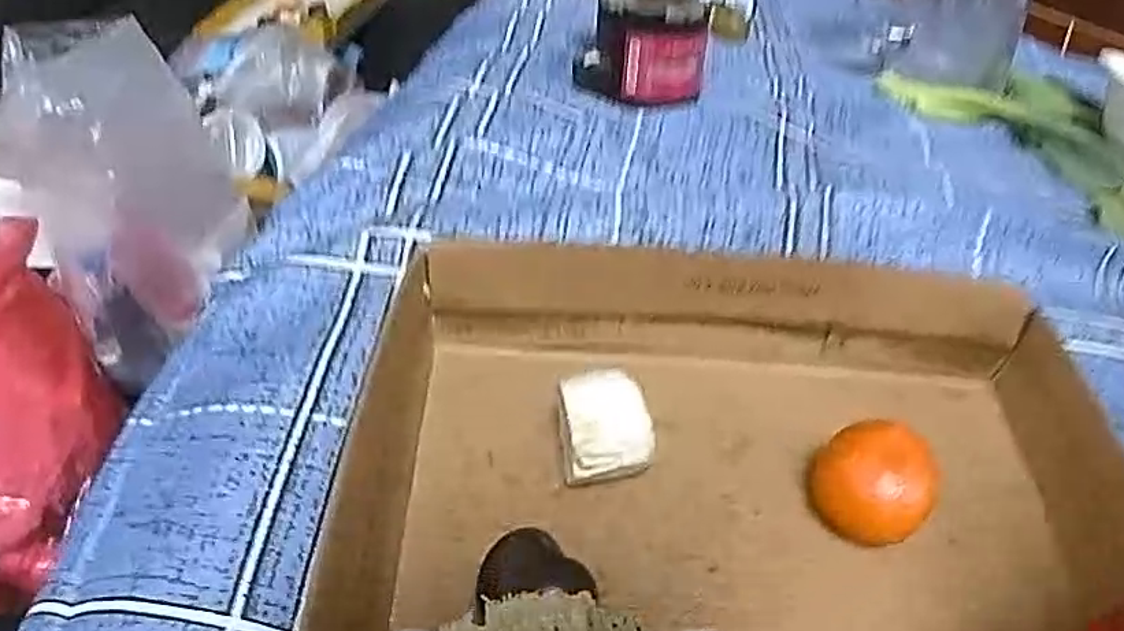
Prompt: The orange at (871, 482) is fixed in place; which horizontal direction should the white chunk at (604, 408) be shifted to reach it?
Response: right

Prompt: Estimate the width of the white chunk at (604, 408): is it below 0.047 m? (yes/no)
Response: yes

